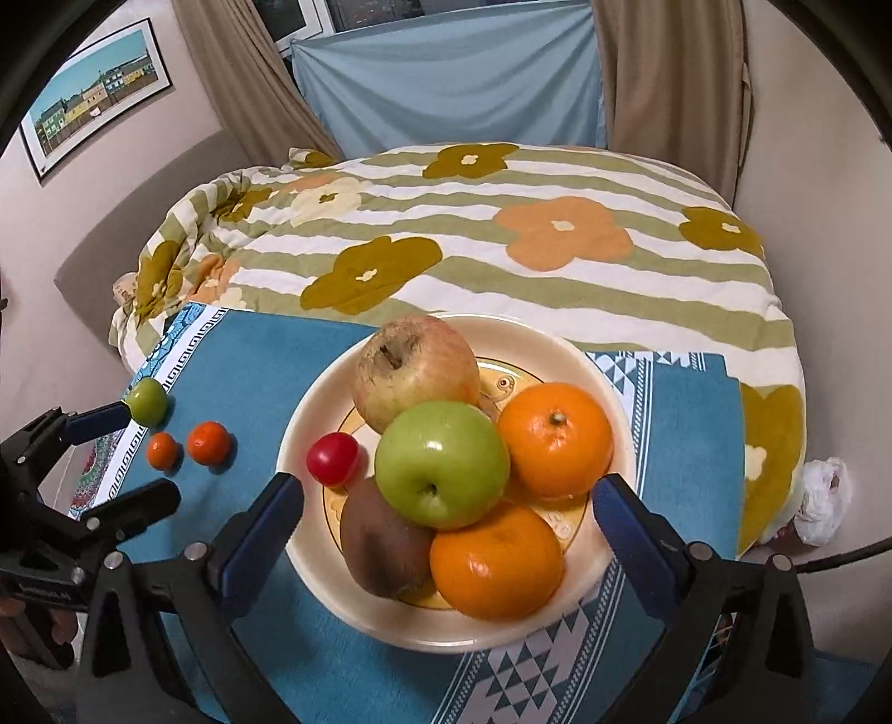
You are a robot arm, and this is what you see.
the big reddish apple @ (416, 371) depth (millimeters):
163
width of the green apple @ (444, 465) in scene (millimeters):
52
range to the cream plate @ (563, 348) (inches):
7.7
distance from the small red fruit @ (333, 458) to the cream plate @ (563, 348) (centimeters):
14.9
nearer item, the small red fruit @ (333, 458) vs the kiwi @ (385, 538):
kiwi
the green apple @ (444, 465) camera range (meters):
0.118
